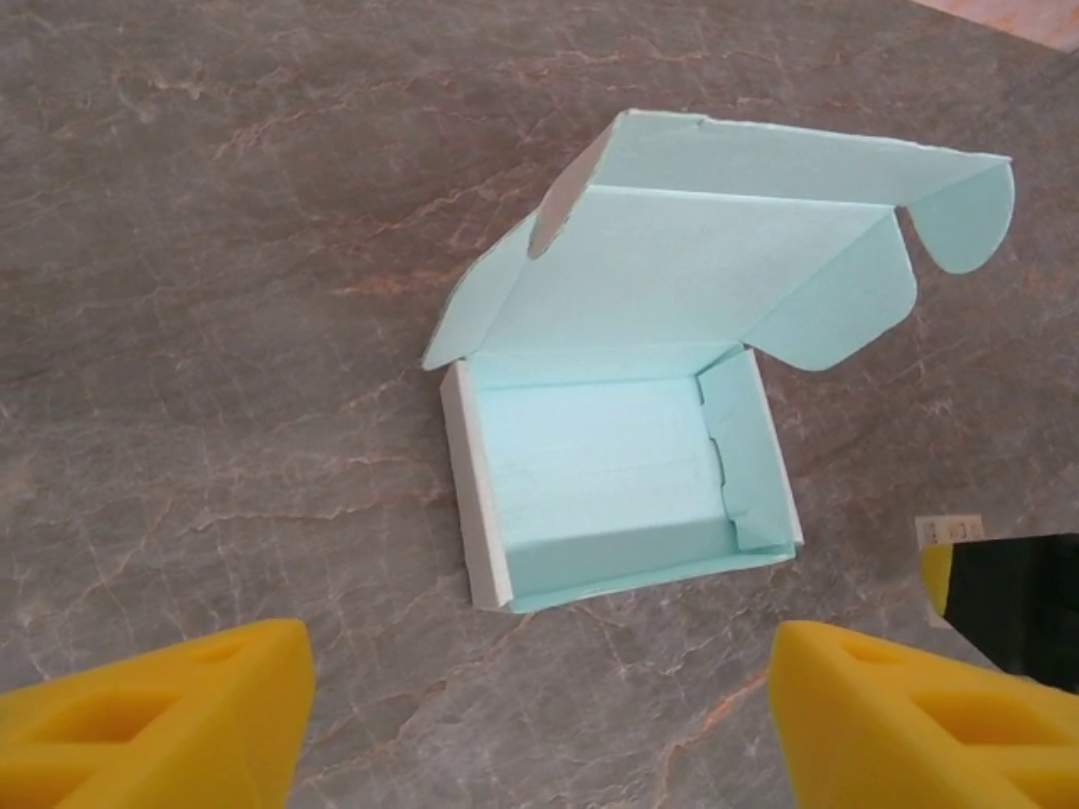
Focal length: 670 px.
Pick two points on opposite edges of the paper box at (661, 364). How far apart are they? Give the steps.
Physical size ~ 19.0 cm
Endpoints: (501, 607), (815, 132)
Apparent size = sqrt((815 - 501)**2 + (607 - 132)**2) = 569 px
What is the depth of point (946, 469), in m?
0.426
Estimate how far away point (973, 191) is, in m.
0.223
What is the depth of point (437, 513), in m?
0.294
